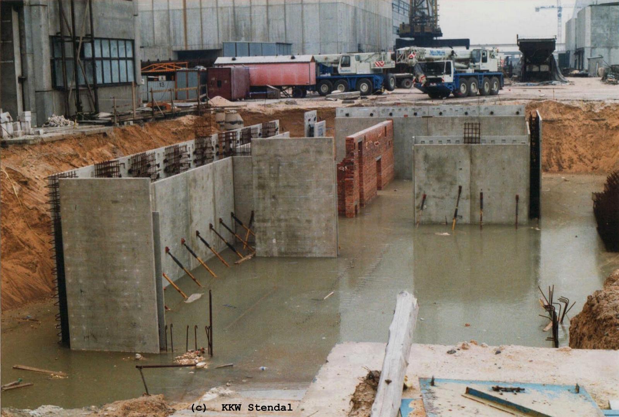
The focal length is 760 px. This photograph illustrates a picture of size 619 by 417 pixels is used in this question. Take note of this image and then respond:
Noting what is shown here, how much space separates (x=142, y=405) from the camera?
9.30 meters

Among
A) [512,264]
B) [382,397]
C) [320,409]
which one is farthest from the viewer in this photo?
[512,264]

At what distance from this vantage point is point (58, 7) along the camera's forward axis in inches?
1006

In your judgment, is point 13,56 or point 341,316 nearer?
point 341,316

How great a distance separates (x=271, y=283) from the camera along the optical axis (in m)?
17.2

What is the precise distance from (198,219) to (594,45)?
49.7 m

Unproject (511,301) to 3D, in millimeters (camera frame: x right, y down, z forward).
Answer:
(4065, 1863, 15344)

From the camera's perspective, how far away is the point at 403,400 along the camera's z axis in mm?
6195

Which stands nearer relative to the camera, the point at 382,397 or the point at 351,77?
the point at 382,397

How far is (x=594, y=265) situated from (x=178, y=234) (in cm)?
968

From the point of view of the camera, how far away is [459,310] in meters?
14.8

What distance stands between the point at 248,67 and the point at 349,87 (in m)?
5.74

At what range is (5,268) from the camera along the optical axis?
1606 centimetres

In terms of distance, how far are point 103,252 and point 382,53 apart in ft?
104

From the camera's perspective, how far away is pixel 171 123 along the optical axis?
29812 mm

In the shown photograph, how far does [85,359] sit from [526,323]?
782 cm

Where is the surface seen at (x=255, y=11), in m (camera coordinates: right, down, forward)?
(-3.77, -13.65, 52.94)

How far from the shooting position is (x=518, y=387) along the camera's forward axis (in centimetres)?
614

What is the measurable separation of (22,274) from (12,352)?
3486 millimetres

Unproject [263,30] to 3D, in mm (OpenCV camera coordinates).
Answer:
(-3190, -12371, 53094)

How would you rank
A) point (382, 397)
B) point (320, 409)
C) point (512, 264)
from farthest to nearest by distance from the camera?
point (512, 264)
point (320, 409)
point (382, 397)

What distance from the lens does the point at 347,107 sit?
111ft

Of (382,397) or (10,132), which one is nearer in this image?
(382,397)
